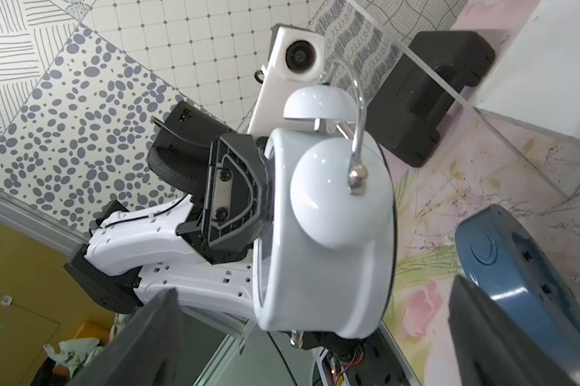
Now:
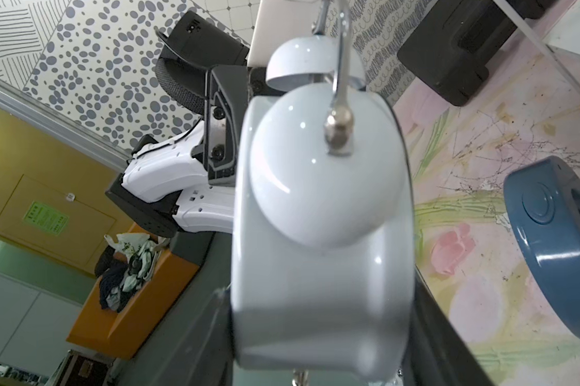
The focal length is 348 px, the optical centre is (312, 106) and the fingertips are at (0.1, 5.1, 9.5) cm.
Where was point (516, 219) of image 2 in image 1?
[467, 264]
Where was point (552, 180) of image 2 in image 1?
[493, 224]
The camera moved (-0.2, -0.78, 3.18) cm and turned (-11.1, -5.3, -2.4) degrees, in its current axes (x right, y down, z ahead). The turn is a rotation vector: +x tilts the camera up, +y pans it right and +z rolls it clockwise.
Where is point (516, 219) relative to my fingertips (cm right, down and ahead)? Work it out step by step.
Same point in image 1: (467, 264)
Lens distortion: small
Corrected for the turn = (467, 264) rotated by (11.1, 5.3, 2.4) degrees = (490, 200)
Parallax in x = 490 - 516 = -26 px
Pixels from centre = 490 - 312 = 178 px
Depth = (focal length * move right - pixels from centre * move ahead) / parallax = (348 * (-0.2) - 178 * 3.18) / (-26) = (-69.6 - 566.04) / (-26) = -635.64 / (-26) = 24.4 cm
Right of the camera: about 14.3 cm
Down from the camera: about 7.5 cm
From the fingertips = (right, down, depth) - fingertips = (14.3, 7.5, 24.4) - (0.1, 5.1, 9.5) = (14.2, 2.4, 14.9) cm
Would closing now pinch that exact spot? no
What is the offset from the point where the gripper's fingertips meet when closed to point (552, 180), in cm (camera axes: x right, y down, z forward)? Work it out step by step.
Same point in image 1: (493, 224)
Lens distortion: small
Corrected for the turn = (493, 224) rotated by (11.1, 5.3, 2.4) degrees = (522, 165)
Parallax in x = 522 - 552 = -30 px
Pixels from centre = 522 - 312 = 210 px
Depth = (focal length * move right - pixels from centre * move ahead) / parallax = (348 * (-0.2) - 210 * 3.18) / (-30) = (-69.6 - 667.8) / (-30) = -737.4 / (-30) = 24.6 cm
Right of the camera: about 17.0 cm
Down from the camera: about 4.9 cm
From the fingertips = (right, down, depth) - fingertips = (17.0, 4.9, 24.6) - (0.1, 5.1, 9.5) = (16.9, -0.2, 15.1) cm
Would closing now pinch that exact spot? no
